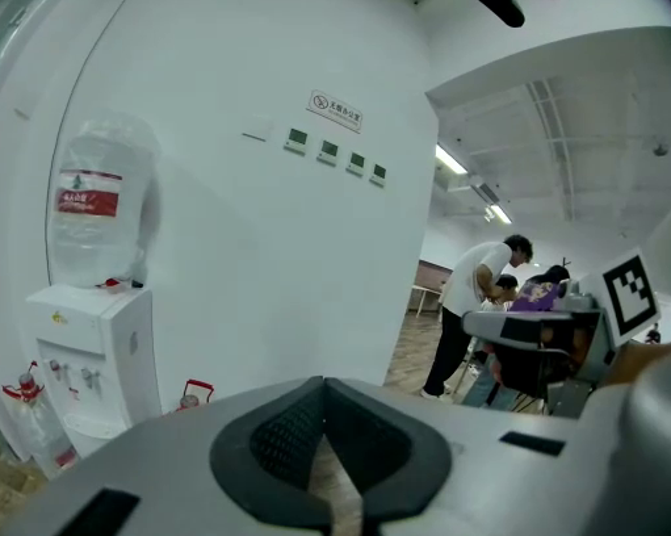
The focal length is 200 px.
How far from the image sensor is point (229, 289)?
0.667 metres

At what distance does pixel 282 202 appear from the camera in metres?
0.719

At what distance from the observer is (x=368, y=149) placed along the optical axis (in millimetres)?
863

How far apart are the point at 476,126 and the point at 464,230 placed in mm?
3730

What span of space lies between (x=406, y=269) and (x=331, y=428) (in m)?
1.092

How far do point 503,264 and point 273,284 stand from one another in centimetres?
161.1

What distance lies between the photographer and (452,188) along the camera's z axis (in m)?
4.234

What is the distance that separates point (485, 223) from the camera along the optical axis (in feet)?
18.735

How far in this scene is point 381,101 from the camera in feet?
2.829

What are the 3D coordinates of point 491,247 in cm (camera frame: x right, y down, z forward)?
(122.2, -17.2, 134.9)

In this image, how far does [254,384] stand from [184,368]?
12.20 inches

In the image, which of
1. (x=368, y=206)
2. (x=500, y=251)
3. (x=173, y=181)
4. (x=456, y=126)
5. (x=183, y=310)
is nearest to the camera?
(x=173, y=181)

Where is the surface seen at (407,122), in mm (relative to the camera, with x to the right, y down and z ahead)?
(414, -820, 965)

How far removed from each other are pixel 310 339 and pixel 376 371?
55.0 cm

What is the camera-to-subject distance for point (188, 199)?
555 mm

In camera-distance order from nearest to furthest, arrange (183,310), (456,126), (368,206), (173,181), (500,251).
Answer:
1. (173,181)
2. (183,310)
3. (368,206)
4. (500,251)
5. (456,126)

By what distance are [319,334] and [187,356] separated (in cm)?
57.7

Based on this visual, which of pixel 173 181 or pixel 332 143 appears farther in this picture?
pixel 332 143

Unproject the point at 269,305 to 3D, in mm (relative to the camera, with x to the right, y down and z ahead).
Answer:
(-261, 149, 752)

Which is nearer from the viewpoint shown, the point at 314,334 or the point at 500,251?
the point at 314,334

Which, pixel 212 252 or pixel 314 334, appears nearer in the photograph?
pixel 212 252

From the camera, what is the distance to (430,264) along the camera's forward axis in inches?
201.34

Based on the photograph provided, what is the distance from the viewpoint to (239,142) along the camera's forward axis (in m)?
0.605
